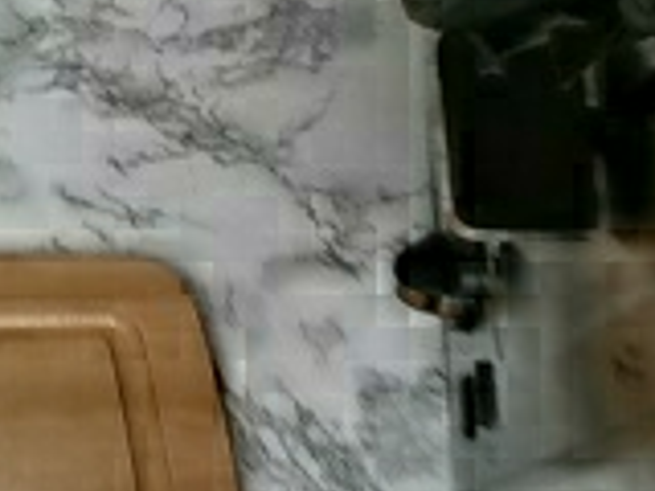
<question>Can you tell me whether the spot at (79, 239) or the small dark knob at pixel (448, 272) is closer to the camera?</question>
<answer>The small dark knob at pixel (448, 272) is the nearer one.</answer>
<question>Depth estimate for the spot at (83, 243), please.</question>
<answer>It's roughly 14.2 in from the lens.</answer>
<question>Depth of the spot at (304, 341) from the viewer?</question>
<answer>The depth is 14.2 in.</answer>
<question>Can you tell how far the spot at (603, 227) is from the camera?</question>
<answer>Approximately 9.1 in.</answer>
